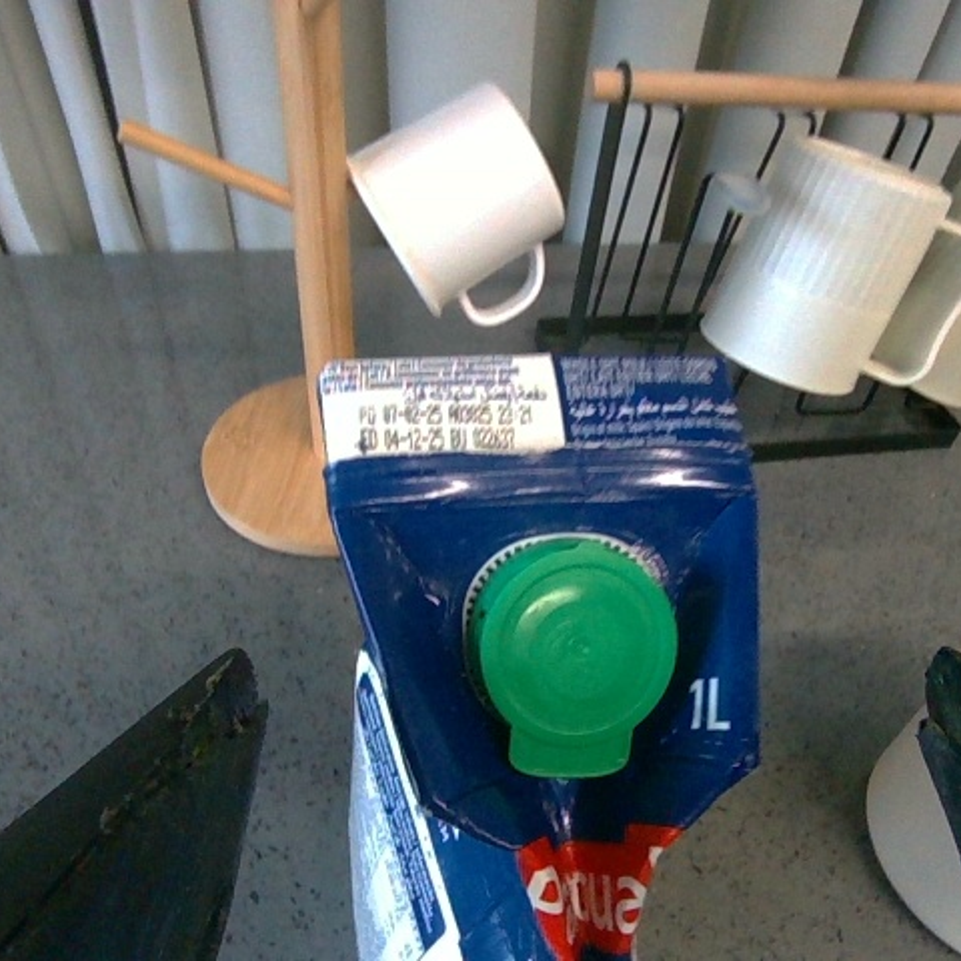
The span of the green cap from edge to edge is 2.9 centimeters.
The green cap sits 11.1 centimeters from the camera.
